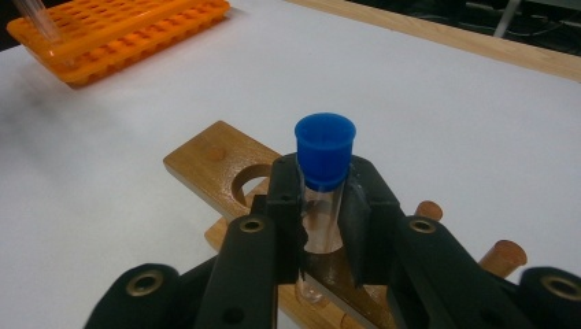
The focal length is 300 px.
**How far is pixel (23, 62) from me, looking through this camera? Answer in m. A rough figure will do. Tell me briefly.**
Pixel (23, 62) appears at a camera distance of 0.38 m.

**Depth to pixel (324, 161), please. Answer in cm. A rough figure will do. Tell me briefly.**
The z-distance from the camera to pixel (324, 161) is 7 cm.

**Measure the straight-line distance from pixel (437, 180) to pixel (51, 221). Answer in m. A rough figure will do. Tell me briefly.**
From pixel (437, 180) to pixel (51, 221) it is 0.29 m.

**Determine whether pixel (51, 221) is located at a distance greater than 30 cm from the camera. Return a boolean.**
false

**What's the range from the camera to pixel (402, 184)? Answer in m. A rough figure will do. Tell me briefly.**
From the lens, pixel (402, 184) is about 0.22 m away.

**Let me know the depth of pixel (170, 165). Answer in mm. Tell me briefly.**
The depth of pixel (170, 165) is 130 mm.

